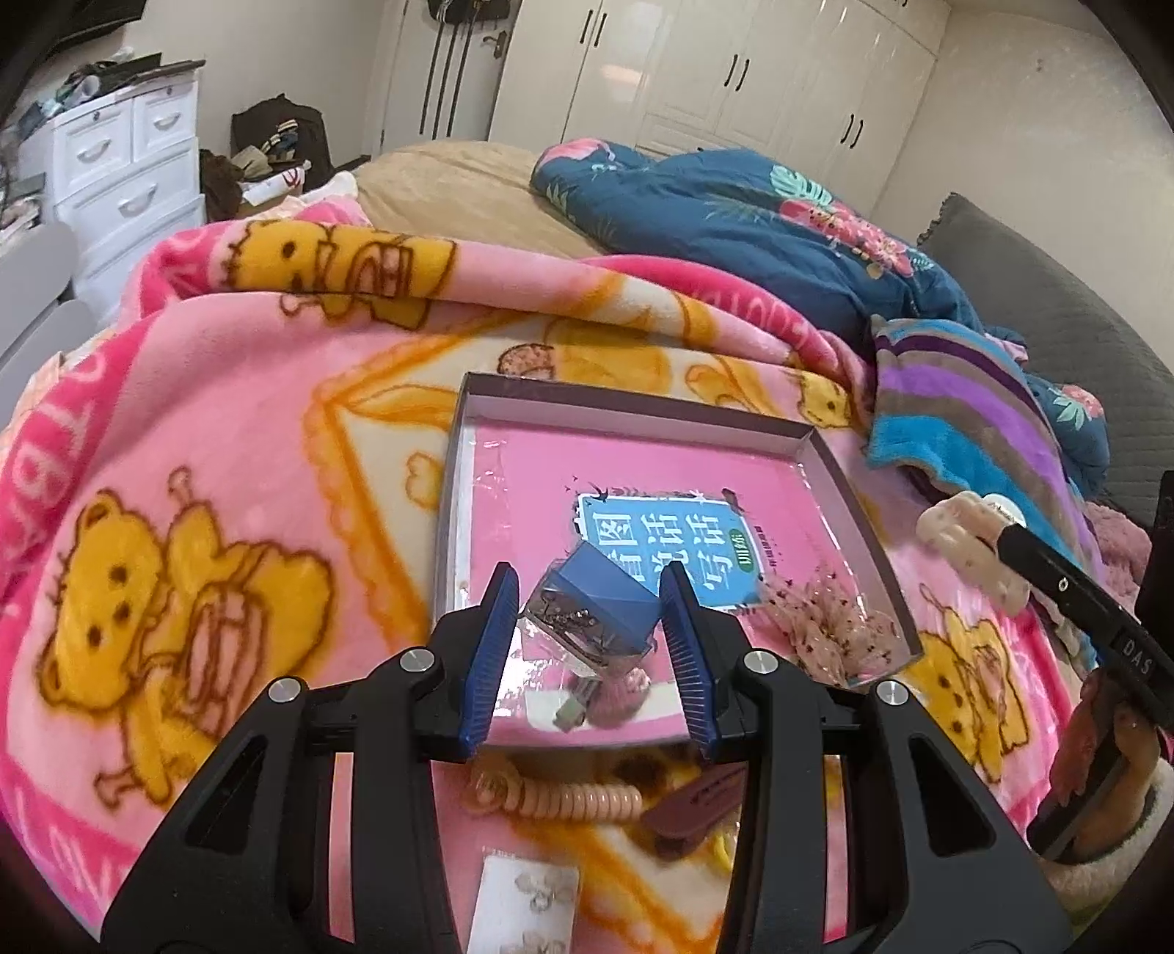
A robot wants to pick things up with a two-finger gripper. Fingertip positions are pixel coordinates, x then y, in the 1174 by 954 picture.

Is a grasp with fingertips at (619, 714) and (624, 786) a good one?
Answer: Yes

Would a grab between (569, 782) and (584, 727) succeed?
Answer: Yes

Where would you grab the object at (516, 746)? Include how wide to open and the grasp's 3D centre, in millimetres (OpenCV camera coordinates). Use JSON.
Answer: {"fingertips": [[575, 727], [579, 778]], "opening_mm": 26, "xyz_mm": [-4, 131, 178]}

